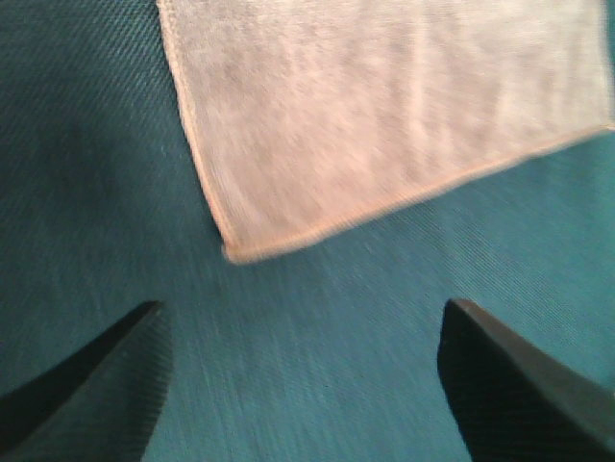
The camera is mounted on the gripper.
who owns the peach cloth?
i can't tell who owns it from the photo.

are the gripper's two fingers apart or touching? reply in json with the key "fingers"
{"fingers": "apart"}

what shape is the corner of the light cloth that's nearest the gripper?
roughly a right angle

is the towel seen at (384, 107) more distant from the lens than point (592, 29)
Write 1 for yes and 0 for no.
0

